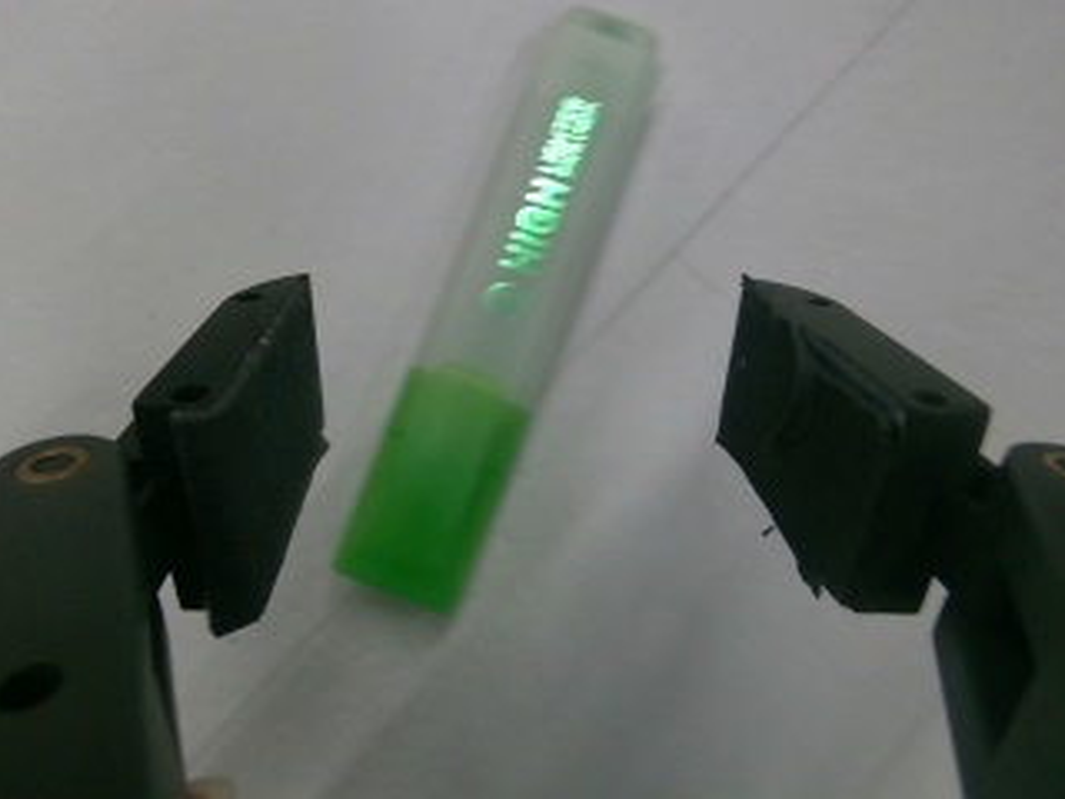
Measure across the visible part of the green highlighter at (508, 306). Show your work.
True span ≈ 2.6 cm
Edges: (448, 282), (568, 331)
Span in the image = √((568 - 448)² + (331 - 282)²) = 130 px
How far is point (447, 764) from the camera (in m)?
0.131
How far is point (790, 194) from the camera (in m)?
0.149
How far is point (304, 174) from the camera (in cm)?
15.0
